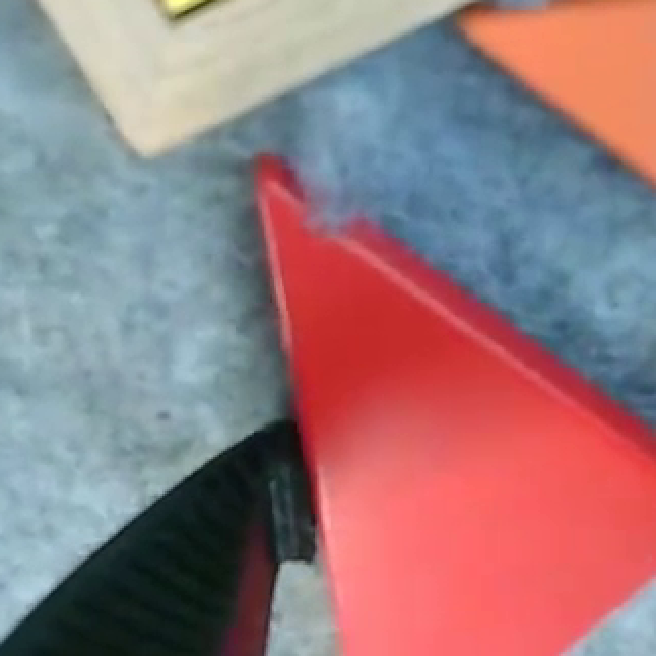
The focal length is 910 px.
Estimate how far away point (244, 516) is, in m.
0.100
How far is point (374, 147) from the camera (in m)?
0.099
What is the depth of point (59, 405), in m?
0.114
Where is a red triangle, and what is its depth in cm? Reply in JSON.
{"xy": [498, 504], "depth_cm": 10.7}
